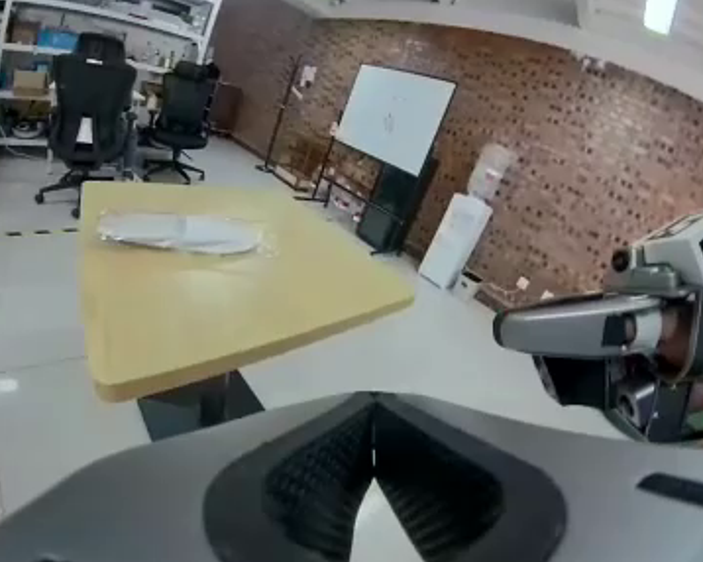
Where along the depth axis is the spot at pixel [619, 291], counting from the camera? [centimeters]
17.3 centimeters.
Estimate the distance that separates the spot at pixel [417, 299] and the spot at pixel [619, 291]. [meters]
2.193 meters.
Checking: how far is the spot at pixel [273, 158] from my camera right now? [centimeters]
426.0 centimeters.
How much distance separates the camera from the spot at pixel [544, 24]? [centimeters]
178.9 centimeters.
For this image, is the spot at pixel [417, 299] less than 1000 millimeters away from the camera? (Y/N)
N.
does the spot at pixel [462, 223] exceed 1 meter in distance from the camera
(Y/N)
Y.
